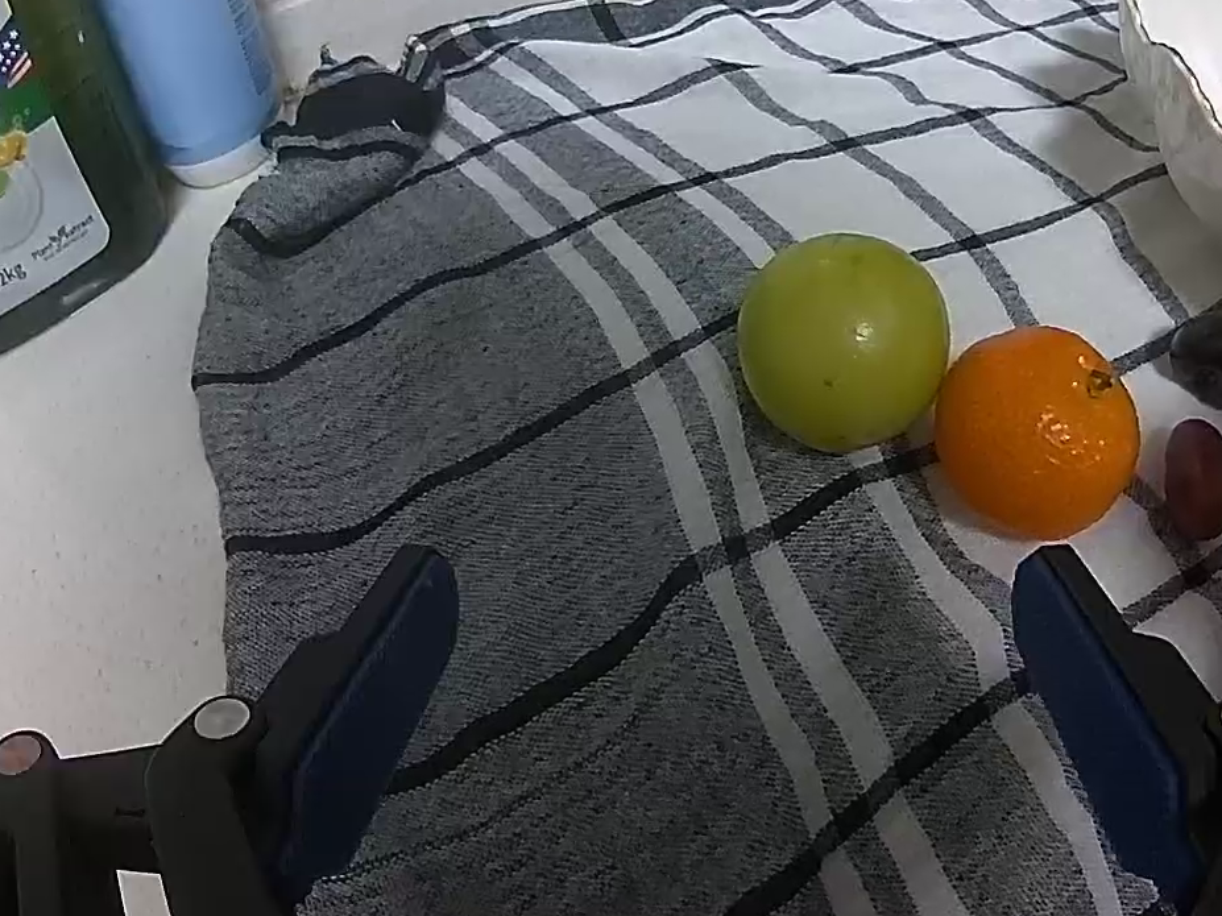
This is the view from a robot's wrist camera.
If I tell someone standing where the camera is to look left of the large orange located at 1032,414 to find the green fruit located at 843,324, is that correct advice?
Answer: yes
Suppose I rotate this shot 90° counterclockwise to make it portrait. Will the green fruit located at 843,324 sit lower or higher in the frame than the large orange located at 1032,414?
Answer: lower
